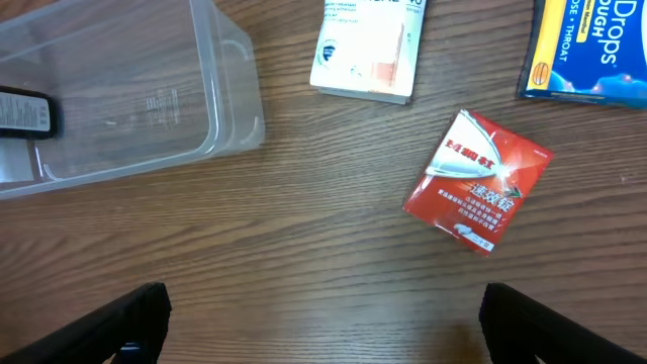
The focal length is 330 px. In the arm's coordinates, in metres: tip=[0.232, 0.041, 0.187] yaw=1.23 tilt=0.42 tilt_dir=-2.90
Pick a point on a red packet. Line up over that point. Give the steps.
Red packet: at (488, 165)
Going straight down, the gripper lands at: (377, 203)
Offset right in the picture ~ 0.081 m
Offset up in the picture ~ 0.035 m
Picture right, in the arm's axes = (cos(yaw), sin(yaw)) = (cos(1.23), sin(1.23)) = (0.334, 0.942)
Picture up, in the arm's axes = (-sin(yaw), cos(yaw)) = (-0.942, 0.334)
Move = offset right * picture right + offset up * picture up = 0.081 * (0.334, 0.942) + 0.035 * (-0.942, 0.334) = (-0.006, 0.088) m
New position = tip + move = (0.232, 0.041) + (-0.006, 0.088) = (0.226, 0.129) m
Length of the move = sqrt((-0.006)**2 + 0.088**2) = 0.088 m
Lined up before moving (within 0.02 m)? 0.088 >= 0.02, so no
